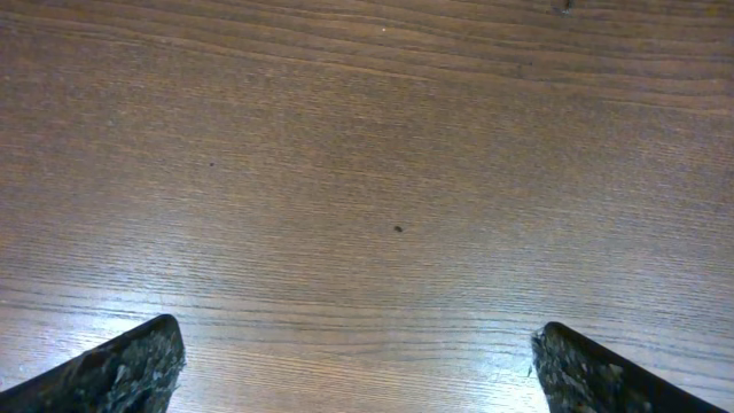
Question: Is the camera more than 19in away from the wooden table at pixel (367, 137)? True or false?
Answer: false

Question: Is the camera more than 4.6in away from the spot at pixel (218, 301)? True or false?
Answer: true

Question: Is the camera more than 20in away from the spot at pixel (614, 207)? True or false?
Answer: false

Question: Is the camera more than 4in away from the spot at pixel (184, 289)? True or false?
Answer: true

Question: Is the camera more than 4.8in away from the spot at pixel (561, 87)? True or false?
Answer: true

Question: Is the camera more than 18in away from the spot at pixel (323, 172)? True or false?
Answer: false

